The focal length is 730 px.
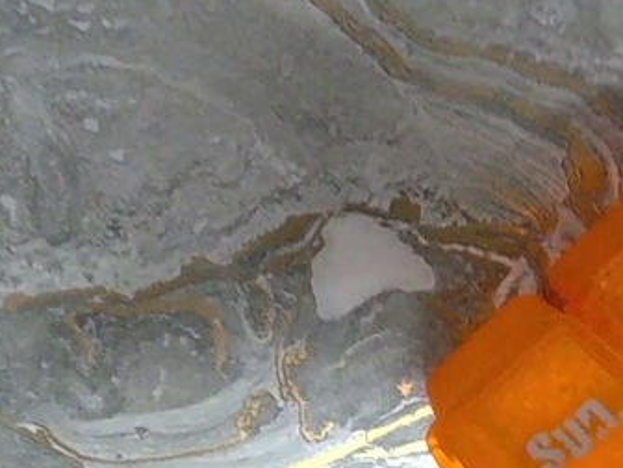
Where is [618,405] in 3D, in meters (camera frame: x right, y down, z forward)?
(0.042, 0.023, 0.101)

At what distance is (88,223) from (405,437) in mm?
70

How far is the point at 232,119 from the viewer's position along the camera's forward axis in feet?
0.414

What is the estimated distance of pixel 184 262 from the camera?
0.130 m

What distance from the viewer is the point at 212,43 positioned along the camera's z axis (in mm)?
124

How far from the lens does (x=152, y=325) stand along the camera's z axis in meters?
0.132

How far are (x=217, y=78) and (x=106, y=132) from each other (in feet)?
0.072

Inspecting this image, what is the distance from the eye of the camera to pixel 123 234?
0.129m

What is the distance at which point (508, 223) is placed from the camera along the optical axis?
0.130 m

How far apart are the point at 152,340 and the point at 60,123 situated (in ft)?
0.140

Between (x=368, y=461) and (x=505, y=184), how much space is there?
0.186 feet

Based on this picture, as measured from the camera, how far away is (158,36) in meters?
0.124

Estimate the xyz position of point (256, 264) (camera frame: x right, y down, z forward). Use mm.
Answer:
(-10, 5, 131)

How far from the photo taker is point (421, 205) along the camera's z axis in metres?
0.129

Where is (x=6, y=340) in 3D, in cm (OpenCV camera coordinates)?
(-5.7, 2.0, 13.2)

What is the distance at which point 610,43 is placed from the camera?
12.5 centimetres

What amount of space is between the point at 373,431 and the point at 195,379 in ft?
0.113

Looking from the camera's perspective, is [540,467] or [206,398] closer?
[540,467]

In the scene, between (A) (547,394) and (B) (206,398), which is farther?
(B) (206,398)

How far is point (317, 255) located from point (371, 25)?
41 millimetres

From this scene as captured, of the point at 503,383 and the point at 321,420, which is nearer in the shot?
the point at 503,383
